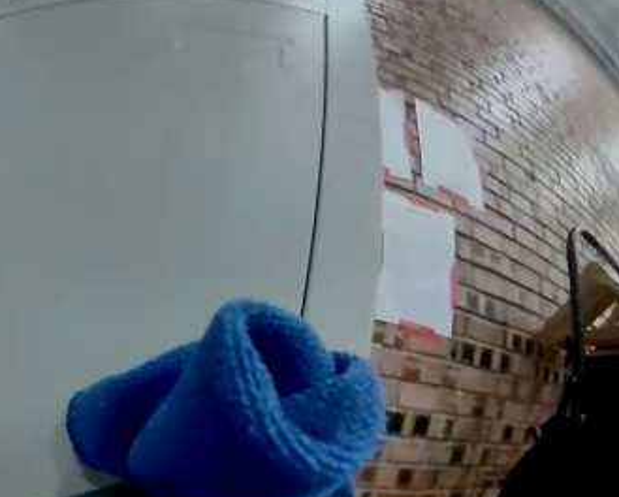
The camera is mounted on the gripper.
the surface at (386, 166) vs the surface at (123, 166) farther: The surface at (386, 166)
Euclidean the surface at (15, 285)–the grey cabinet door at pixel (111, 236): 47 mm
